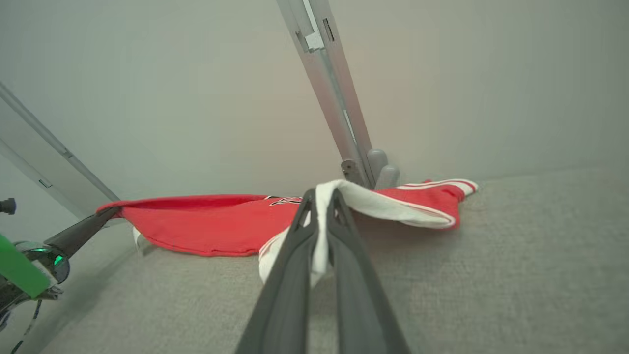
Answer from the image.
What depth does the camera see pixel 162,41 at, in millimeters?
Its depth is about 420 mm.

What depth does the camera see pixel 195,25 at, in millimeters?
Its depth is about 388 mm.

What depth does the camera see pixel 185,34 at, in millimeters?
Its depth is about 402 mm.

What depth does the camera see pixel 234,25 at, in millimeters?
Its depth is about 377 mm.

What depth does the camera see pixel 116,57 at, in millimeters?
Its depth is about 462 mm.

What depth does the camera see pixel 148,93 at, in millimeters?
Its depth is about 503 mm.

